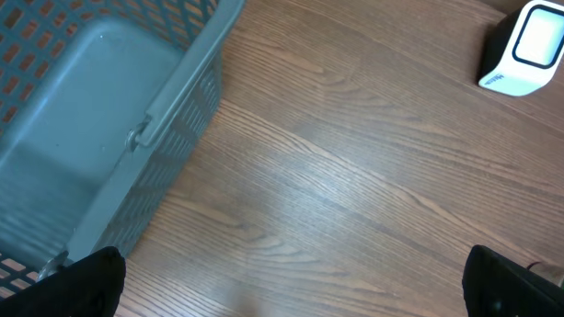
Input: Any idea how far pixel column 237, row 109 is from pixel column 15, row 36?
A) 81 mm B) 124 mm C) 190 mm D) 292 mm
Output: D)
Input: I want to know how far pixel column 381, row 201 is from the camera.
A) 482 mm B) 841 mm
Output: A)
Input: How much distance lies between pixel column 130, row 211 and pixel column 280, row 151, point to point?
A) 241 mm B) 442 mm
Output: A)
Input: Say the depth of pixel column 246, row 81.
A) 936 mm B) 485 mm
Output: B)
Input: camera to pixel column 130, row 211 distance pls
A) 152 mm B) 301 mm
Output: B)
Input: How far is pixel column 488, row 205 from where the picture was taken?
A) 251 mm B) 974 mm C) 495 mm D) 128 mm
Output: C)
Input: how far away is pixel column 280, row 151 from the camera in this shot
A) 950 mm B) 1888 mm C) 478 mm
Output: C)
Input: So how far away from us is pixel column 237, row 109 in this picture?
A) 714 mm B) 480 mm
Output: B)
